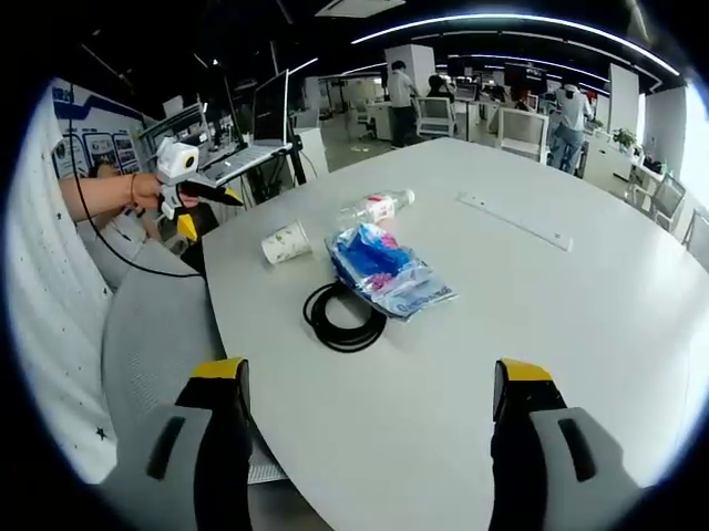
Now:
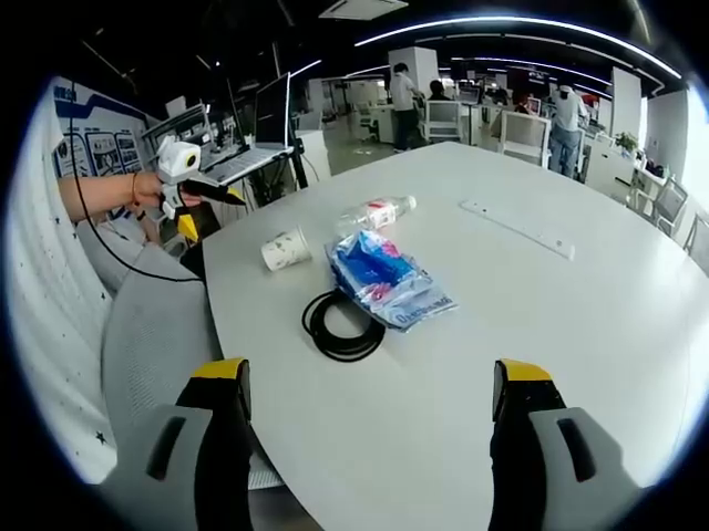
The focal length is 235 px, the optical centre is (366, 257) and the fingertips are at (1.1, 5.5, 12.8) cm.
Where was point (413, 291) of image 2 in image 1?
[414, 281]
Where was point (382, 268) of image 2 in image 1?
[383, 258]
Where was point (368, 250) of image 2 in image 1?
[368, 242]
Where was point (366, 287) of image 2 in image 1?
[366, 277]
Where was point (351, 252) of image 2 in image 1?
[351, 244]
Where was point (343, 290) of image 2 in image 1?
[344, 281]
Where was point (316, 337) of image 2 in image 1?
[317, 328]
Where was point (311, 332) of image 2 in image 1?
[313, 323]
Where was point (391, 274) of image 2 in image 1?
[392, 264]
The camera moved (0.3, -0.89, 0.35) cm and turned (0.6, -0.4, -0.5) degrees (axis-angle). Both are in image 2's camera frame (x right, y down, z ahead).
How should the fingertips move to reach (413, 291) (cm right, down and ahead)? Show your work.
Match in image 1: (414, 281)
Lens distortion: small
With the camera's turn undone = (414, 281) rotated by (-0.6, 0.4, 0.5) degrees = (416, 284)
Parallax in y = 284 - 291 = -7 px, too small to triangulate
Estimated depth ~ 28.9 cm
Right of the camera ~ 5.9 cm
Down from the camera ~ 4.3 cm
From the fingertips = (right, down, depth) - fingertips = (5.9, 4.3, 28.9) - (1.1, 5.5, 12.8) = (4.8, -1.2, 16.1) cm
Between the fingers? no
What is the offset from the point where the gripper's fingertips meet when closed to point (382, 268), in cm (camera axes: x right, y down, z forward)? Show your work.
Match in image 1: (383, 258)
Lens distortion: small
With the camera's turn undone = (383, 258) rotated by (-0.6, 0.4, 0.5) degrees = (385, 261)
Parallax in y = 261 - 268 = -7 px, too small to triangulate
Estimated depth ~ 30.5 cm
Right of the camera = (x - centre x) * depth / focal length = (382 - 366) * 30.5 / 235 = 2.1 cm
Down from the camera = (y - centre y) * depth / focal length = (268 - 257) * 30.5 / 235 = 1.4 cm
From the fingertips = (right, down, depth) - fingertips = (2.1, 1.4, 30.5) - (1.1, 5.5, 12.8) = (1.0, -4.1, 17.7) cm
Between the fingers? no
